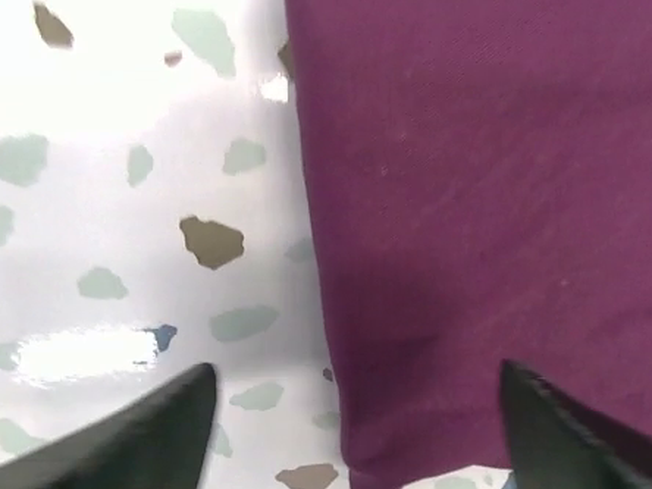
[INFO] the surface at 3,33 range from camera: 6.5 in
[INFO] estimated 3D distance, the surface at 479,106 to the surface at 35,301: 5.7 in
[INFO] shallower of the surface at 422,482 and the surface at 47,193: The surface at 47,193
